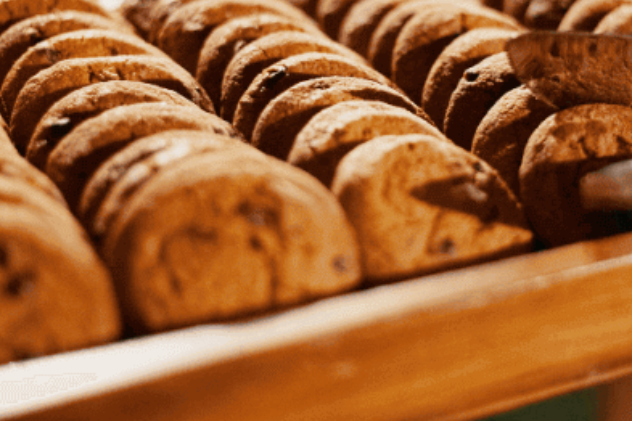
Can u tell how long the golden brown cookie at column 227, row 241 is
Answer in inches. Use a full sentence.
The physical length of the golden brown cookie at column 227, row 241 comes to roughly 2.8 in.
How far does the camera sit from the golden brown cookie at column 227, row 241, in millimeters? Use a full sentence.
The range from the camera to the golden brown cookie at column 227, row 241 is 371 mm.
